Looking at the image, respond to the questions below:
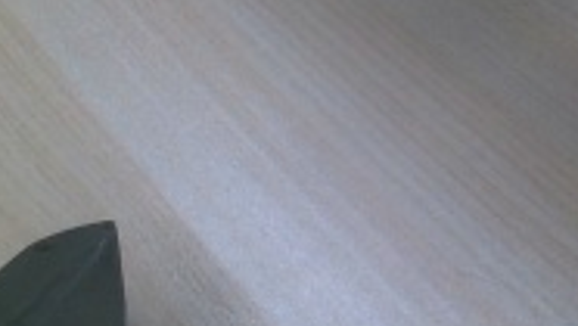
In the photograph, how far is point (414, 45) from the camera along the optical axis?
13.1cm

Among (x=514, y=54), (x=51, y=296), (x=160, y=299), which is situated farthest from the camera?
(x=514, y=54)

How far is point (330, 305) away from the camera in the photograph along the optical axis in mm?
103

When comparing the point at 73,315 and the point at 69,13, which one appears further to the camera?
the point at 69,13

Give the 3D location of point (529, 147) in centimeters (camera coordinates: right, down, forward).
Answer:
(4.2, -0.3, 11.6)

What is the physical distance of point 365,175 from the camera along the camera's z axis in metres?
0.116

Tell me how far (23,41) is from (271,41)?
0.049 meters

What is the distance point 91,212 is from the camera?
11.6 cm

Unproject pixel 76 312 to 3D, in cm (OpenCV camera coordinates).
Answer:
(-2.3, 1.6, 7.3)

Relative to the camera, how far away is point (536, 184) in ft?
0.367

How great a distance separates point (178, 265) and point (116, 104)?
3.6cm

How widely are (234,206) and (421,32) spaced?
51 mm

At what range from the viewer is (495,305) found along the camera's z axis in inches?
3.98

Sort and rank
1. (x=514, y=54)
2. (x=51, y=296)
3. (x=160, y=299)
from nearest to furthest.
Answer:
(x=51, y=296) < (x=160, y=299) < (x=514, y=54)

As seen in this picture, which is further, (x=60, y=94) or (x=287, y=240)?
(x=60, y=94)

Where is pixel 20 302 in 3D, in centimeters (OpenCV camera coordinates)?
(-2.7, 1.4, 6.8)

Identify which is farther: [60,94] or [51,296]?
[60,94]

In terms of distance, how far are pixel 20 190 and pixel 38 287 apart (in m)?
0.053

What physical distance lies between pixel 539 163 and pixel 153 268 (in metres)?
0.067

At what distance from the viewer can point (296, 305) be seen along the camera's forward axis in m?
0.104

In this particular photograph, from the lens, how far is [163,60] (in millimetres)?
134

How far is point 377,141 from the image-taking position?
0.119m
